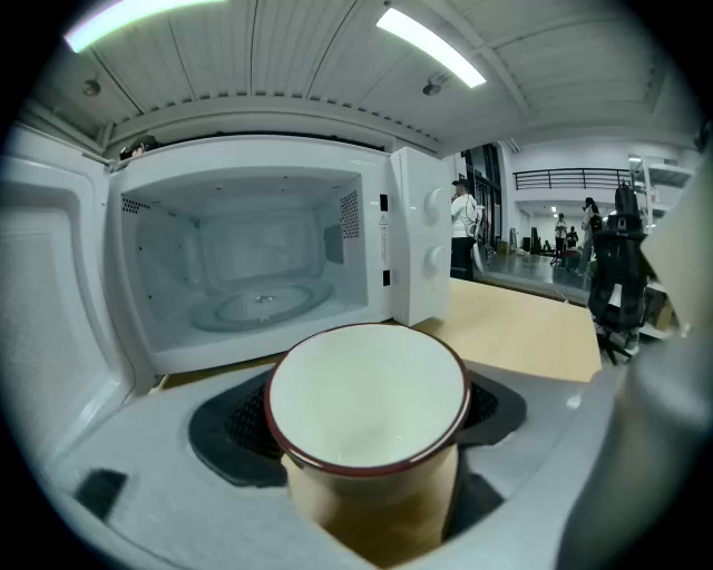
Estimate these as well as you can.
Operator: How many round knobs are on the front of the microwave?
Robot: There are two round knobs on the microwave.
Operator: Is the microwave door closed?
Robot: No, the microwave door is open.
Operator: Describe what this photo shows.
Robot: A gripper is holding a pale cup with a dark reddish rim in front of an open white microwave on a light wooden surface. The microwave looks empty apart from its turntable. Behind it is a large indoor space with a few people, a black office chair and a railing higher up.
Operator: Find the depth of the white microwave seen at 256,267. In mm, please. Tell me briefly.
Robot: About 379 mm.
Operator: How far is the spot at pixel 303,255 from me, looking through this camera in mm? Tell me briefly.
Robot: About 425 mm.
Operator: Given the spot at pixel 412,165 and the spot at pixel 313,264, return the one closer to the camera. Tell me briefly.
Robot: The spot at pixel 412,165.
